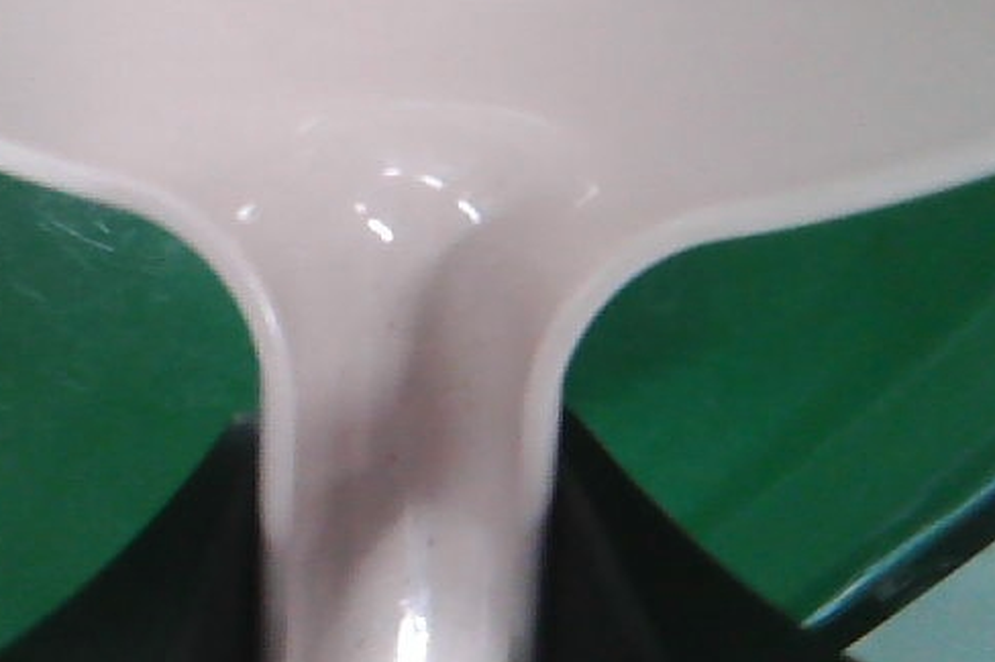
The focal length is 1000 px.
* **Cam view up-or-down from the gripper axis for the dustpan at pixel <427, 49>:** up
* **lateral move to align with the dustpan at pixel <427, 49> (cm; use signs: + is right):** 0.5
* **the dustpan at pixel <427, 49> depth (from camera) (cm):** 14.3
